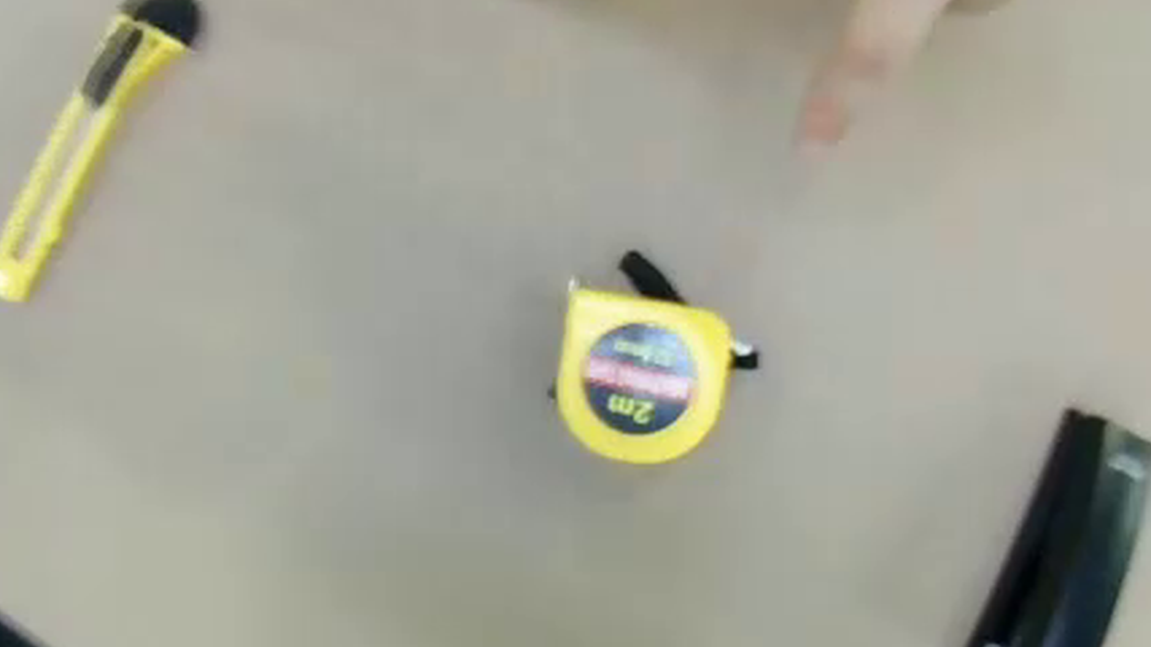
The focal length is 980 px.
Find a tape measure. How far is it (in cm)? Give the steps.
Pixel: (650, 359)
Endpoints: (567, 315), (712, 427)
Size in pixels = sqrt((712 - 567)**2 + (427 - 315)**2) = 183 px
True size ~ 6.4 cm
Distance = focal length * true size / size in pixels = 980 * 6.4 / 183 = 34.3 cm
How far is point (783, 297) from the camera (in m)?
0.350
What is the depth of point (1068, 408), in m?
0.343
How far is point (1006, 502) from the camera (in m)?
0.350
